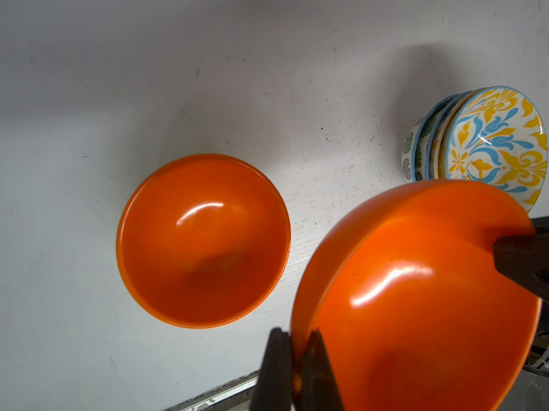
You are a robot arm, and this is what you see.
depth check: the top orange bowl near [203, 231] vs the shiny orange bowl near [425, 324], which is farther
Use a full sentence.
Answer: Seen from the camera, of the top orange bowl near [203, 231] and the shiny orange bowl near [425, 324] the further one is the top orange bowl.
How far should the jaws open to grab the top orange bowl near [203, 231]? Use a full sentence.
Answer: The true width of the top orange bowl near [203, 231] is 111 mm.
